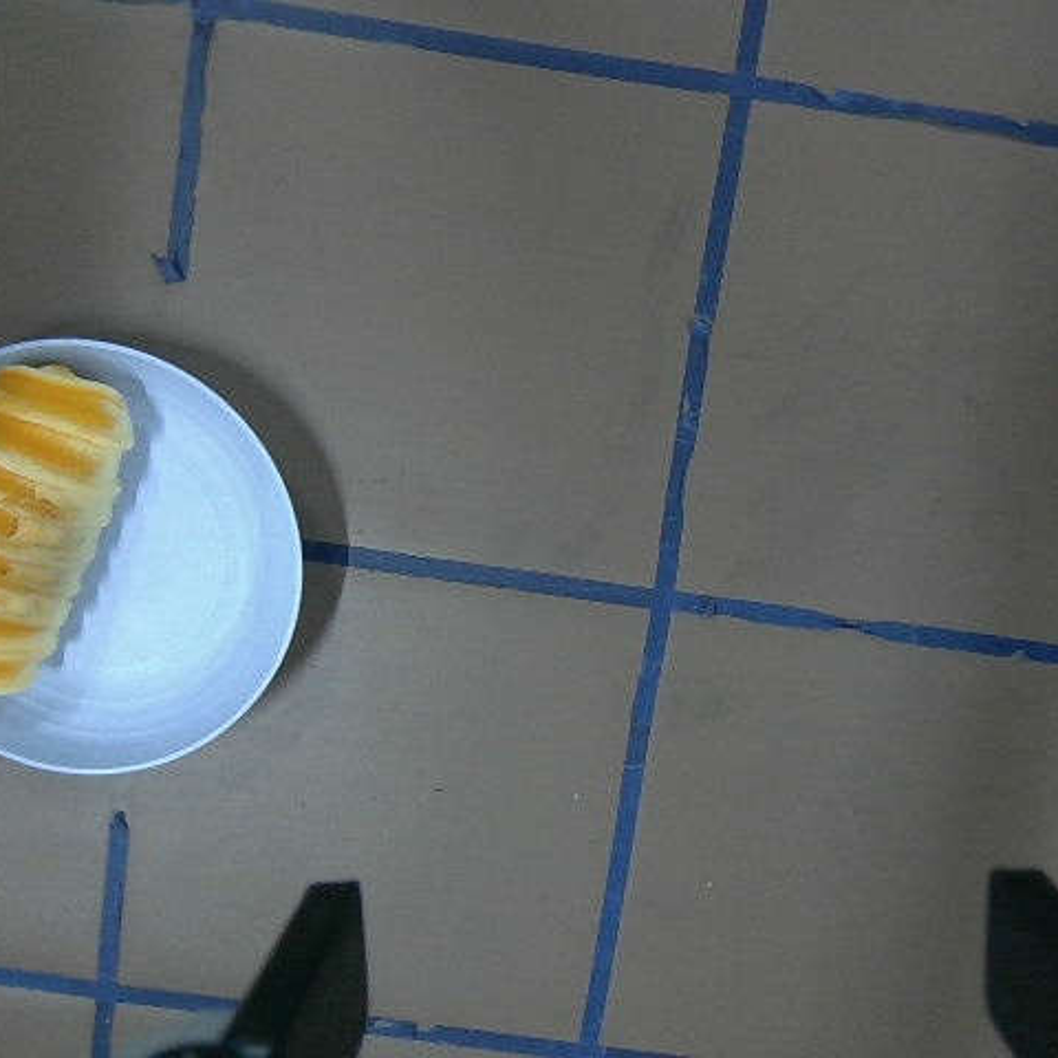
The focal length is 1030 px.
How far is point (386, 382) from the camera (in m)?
0.483
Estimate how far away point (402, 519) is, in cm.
49.2
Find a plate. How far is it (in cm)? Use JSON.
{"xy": [175, 640], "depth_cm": 49.6}
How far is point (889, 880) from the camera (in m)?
0.518
